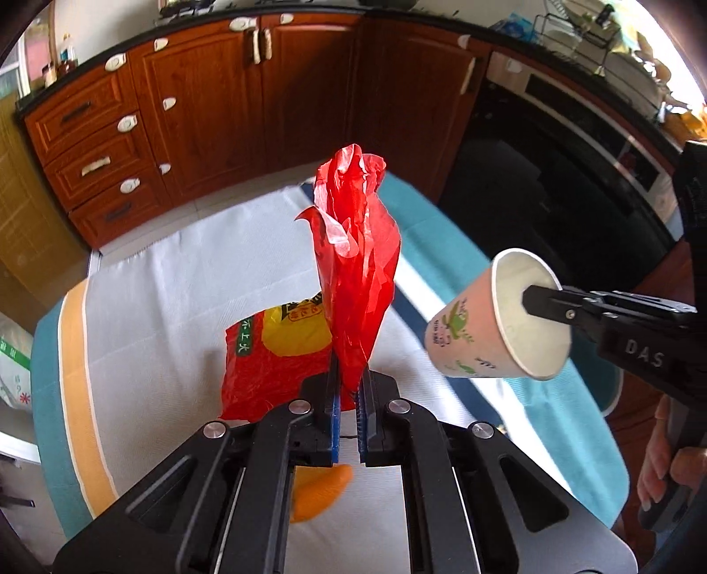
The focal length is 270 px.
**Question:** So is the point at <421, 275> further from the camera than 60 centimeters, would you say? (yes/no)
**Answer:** No

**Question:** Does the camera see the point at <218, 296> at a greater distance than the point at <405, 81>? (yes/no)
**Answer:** No

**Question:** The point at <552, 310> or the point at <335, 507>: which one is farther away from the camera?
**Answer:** The point at <335, 507>

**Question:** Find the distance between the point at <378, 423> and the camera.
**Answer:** 7.3 centimeters

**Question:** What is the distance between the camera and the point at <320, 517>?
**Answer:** 13.8 centimeters

